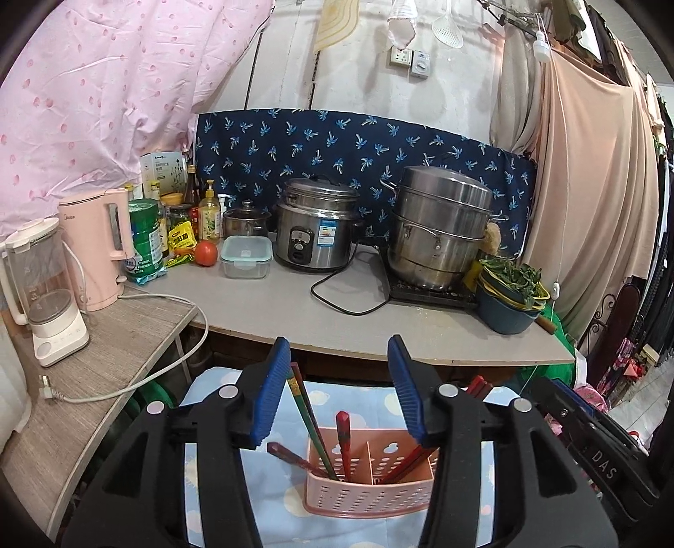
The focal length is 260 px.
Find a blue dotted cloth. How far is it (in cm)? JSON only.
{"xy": [274, 482], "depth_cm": 25.8}
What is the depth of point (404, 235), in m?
0.675
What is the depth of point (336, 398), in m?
0.418
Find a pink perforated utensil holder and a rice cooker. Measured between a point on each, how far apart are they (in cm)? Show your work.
Pink perforated utensil holder: pixel (378, 452), depth ≈ 24.0 cm
Rice cooker: pixel (319, 216), depth ≈ 69.6 cm
Gap across the image ≈ 37.1 cm
Depth gap = 69.6 - 24.0 = 45.6 cm
Straight-line distance = √(gap across the image² + depth gap²) = √(37.1² + 45.6²) = 58.8 cm
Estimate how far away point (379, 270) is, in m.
0.878
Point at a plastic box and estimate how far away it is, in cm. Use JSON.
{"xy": [244, 256], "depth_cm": 66.4}
